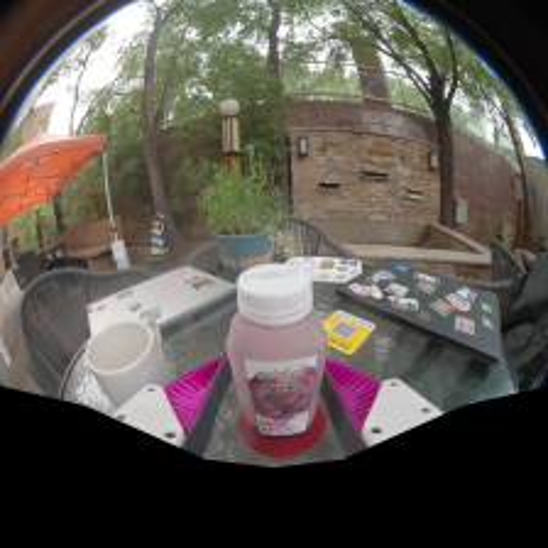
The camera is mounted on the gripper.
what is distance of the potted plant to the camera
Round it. 45 cm
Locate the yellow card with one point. [348, 331]
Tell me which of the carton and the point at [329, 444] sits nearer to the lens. I can't answer that: there isn't a carton in the photo.
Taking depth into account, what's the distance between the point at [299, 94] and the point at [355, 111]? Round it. 93 cm
